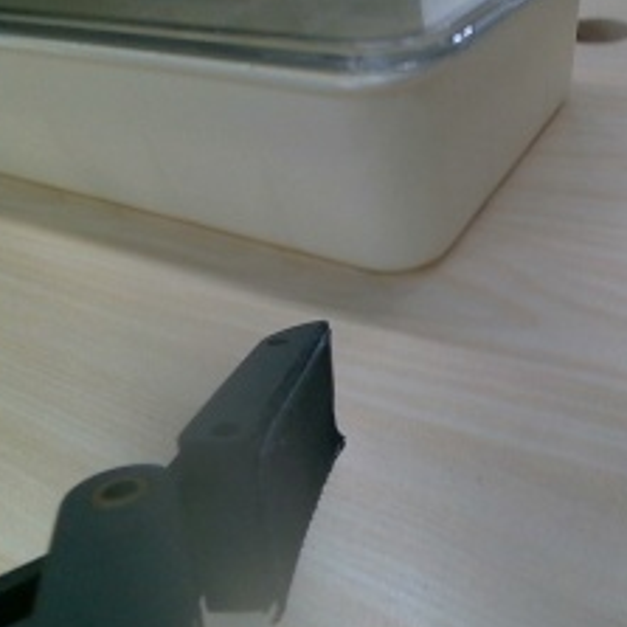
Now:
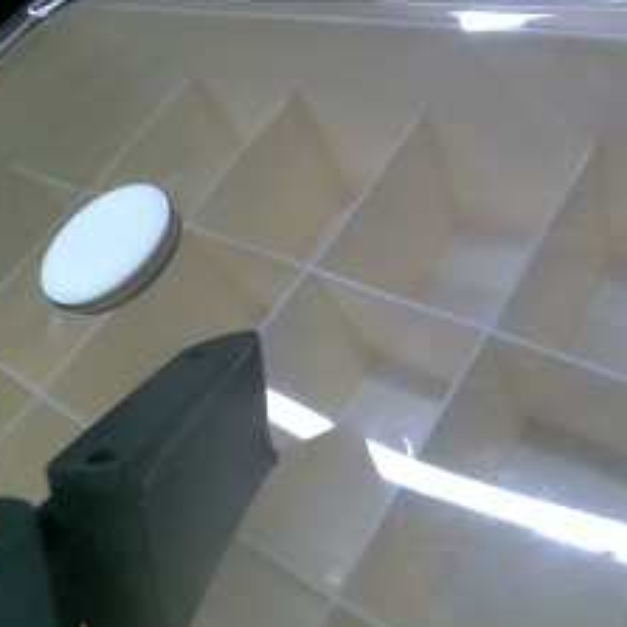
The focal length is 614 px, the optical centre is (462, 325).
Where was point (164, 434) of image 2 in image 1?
on the gripper
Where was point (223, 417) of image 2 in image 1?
on the gripper
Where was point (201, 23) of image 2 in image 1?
out of view
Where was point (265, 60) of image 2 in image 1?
out of view
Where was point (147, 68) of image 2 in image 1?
out of view
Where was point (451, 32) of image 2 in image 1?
out of view
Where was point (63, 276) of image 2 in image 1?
out of view
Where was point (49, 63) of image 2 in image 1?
out of view
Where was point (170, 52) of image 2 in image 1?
out of view
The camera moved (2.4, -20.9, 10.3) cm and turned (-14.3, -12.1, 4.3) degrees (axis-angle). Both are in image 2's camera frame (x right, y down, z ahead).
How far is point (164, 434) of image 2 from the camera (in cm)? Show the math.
Same point in image 1: it moves with the camera, so can't triangulate
Depth ≈ 6.8 cm
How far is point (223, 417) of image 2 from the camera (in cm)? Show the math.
Same point in image 1: it moves with the camera, so can't triangulate
Depth ≈ 8.0 cm
